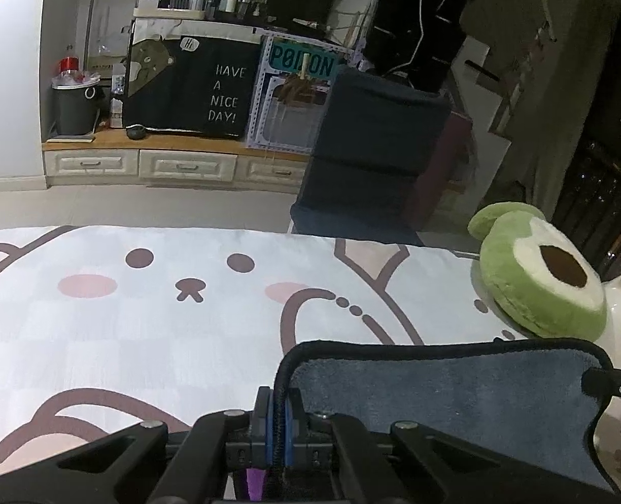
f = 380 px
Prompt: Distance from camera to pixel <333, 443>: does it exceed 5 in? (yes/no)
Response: no

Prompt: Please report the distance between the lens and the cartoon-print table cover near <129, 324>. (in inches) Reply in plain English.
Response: The cartoon-print table cover near <129, 324> sits about 9.7 in away.

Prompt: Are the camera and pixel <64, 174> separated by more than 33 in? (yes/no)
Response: yes

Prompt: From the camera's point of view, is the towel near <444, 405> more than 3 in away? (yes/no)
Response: yes

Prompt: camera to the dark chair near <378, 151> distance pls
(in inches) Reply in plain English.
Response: Estimated at 41.2 in.

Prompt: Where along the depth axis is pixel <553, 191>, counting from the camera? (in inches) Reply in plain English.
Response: 97.6 in from the camera.

